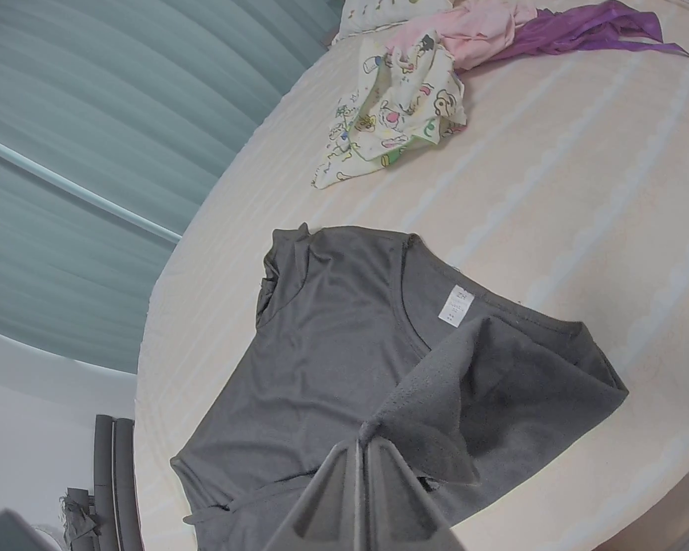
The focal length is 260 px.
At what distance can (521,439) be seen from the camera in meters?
0.128

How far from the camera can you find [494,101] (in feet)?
0.895

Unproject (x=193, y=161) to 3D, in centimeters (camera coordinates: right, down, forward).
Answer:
(-85.6, -66.6, 131.0)

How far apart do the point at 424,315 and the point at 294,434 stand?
0.195m

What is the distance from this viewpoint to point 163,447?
499mm

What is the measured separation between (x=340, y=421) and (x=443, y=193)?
26.0cm

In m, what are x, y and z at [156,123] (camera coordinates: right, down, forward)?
(-0.989, -0.829, 1.100)

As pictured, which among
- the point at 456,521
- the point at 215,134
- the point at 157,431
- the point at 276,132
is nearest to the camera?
the point at 456,521

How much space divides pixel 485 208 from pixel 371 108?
0.234m

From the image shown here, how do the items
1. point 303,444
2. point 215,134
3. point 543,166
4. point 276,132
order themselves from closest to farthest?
point 543,166
point 303,444
point 276,132
point 215,134

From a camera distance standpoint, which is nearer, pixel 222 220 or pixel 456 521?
pixel 456 521

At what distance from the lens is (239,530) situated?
0.773 feet

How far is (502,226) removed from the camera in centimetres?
20.8

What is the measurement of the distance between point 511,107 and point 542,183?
0.440ft

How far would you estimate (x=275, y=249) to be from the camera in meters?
0.417

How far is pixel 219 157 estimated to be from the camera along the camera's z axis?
4.476 feet

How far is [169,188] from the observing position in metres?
1.327

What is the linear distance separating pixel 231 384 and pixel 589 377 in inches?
17.28

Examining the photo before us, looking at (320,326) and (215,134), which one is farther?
(215,134)

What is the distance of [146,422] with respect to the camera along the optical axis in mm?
661

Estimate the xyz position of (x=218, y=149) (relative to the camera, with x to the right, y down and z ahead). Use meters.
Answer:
(-0.712, -0.726, 1.334)

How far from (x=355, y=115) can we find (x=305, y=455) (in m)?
0.439

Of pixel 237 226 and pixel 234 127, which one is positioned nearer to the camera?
pixel 237 226
